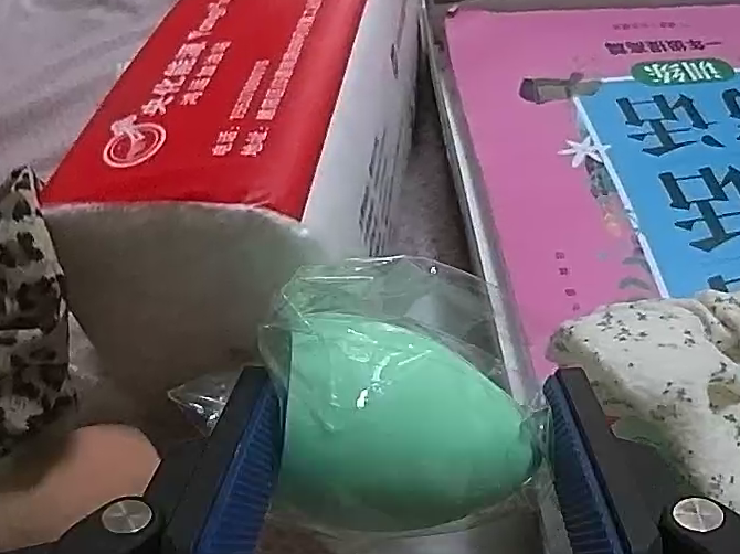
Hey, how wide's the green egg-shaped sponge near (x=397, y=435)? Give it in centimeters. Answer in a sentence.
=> A gripper closing on the green egg-shaped sponge near (x=397, y=435) needs an opening of about 4.2cm.
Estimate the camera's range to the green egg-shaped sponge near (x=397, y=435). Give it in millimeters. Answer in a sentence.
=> The depth of the green egg-shaped sponge near (x=397, y=435) is 104mm.
